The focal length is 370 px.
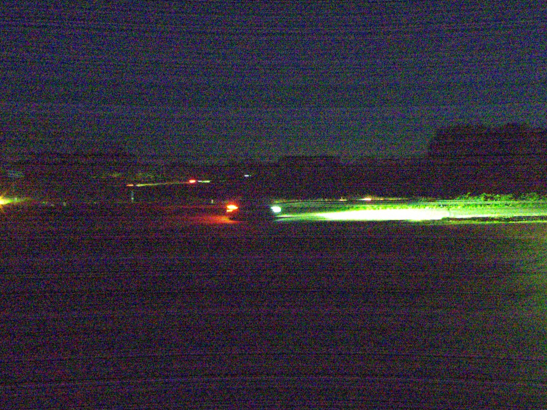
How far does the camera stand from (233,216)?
32526 millimetres

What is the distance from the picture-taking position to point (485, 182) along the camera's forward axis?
74.4 metres

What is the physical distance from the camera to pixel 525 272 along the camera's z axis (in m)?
8.43

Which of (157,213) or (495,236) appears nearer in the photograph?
(495,236)

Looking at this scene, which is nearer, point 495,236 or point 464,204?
point 495,236

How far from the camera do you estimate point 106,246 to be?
670 inches

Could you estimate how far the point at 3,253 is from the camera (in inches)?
587

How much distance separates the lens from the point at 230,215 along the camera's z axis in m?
32.5

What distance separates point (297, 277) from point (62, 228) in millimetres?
24746

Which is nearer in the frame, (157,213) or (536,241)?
(536,241)

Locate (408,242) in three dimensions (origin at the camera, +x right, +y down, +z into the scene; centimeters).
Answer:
(644, 170, 1737)

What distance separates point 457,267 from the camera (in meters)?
9.73

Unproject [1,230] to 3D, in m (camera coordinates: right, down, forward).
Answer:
(-17.07, 1.58, 24.55)

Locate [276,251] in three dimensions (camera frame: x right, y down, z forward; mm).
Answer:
(135, 1666, 13806)

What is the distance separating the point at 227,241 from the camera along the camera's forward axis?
17.8m

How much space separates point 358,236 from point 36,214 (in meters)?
31.3

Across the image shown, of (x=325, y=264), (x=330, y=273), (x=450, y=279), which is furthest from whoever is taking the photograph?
(x=325, y=264)

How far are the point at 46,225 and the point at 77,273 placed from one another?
22934 millimetres

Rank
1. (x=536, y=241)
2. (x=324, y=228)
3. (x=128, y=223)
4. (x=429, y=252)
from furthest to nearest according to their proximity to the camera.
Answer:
(x=128, y=223) → (x=324, y=228) → (x=536, y=241) → (x=429, y=252)

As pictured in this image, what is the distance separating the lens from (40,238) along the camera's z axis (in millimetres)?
21003

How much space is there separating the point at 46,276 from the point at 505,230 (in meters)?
23.2

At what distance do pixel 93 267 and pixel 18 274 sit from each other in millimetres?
1813

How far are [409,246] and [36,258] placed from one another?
46.8 ft
